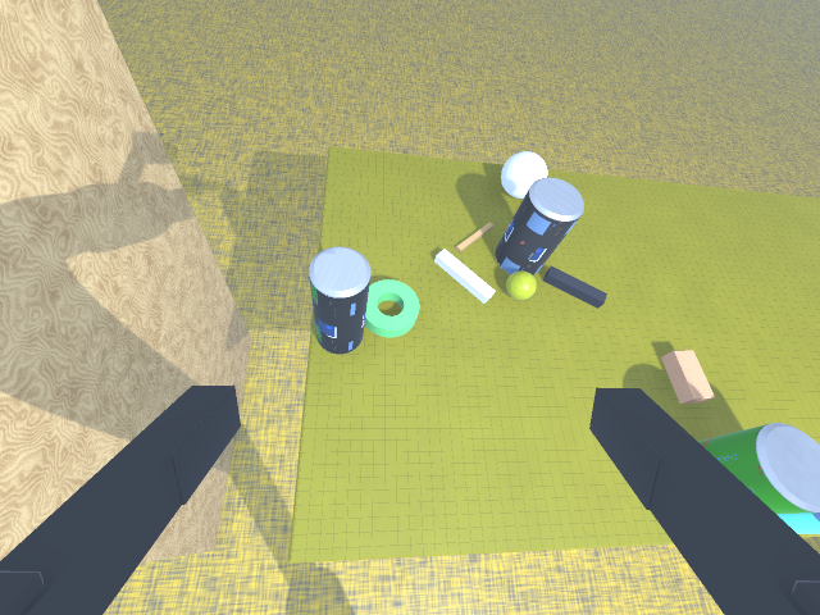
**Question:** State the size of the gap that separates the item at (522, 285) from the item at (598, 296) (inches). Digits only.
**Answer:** 1.2

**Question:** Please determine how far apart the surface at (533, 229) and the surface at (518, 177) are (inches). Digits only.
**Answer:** 5.6

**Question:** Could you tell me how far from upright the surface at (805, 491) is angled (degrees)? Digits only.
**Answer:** 90

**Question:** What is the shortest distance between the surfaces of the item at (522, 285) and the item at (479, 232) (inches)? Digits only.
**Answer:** 2.9

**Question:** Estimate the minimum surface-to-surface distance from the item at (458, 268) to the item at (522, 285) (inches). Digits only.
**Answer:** 0.6

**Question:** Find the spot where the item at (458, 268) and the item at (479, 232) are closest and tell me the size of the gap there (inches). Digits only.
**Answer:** 0.8

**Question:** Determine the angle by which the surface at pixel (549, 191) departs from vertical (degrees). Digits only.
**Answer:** 90

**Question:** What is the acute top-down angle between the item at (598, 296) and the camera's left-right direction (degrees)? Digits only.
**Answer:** 27

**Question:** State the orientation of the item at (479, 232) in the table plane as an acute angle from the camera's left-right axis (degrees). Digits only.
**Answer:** 44

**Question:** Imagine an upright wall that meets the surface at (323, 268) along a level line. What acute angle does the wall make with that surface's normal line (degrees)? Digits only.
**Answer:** 0

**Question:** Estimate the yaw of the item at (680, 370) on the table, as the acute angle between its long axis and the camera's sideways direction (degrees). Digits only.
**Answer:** 85

